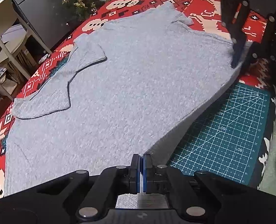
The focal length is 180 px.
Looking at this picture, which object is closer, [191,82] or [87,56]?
[191,82]

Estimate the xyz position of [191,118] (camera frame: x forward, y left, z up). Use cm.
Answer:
(22.2, -6.7, -0.8)

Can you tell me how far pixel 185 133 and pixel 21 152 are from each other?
0.292m

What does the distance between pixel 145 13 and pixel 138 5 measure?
93mm

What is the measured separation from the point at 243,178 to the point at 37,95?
0.401m

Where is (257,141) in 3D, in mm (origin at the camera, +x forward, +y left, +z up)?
(187, -145, -35)

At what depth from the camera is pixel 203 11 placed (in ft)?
1.230

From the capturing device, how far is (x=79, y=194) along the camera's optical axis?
0.076m

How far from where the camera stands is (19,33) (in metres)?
1.256

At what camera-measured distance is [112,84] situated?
309 mm

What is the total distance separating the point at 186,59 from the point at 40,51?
170.4cm

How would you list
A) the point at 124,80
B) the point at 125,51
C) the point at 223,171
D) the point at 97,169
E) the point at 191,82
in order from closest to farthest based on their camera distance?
1. the point at 223,171
2. the point at 97,169
3. the point at 191,82
4. the point at 124,80
5. the point at 125,51

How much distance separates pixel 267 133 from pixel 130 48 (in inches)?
11.34

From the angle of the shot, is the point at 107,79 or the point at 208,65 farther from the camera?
the point at 107,79

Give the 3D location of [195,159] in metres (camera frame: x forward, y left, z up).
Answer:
(0.201, -0.068, -0.056)

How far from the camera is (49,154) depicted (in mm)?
267

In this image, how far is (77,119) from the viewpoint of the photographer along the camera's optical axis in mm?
289

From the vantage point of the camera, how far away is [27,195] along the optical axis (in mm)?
63

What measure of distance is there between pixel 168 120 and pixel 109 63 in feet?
0.570

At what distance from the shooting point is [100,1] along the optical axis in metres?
1.458

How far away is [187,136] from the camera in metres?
0.221

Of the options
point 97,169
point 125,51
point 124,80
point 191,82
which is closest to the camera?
point 97,169

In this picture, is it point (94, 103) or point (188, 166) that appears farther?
point (94, 103)
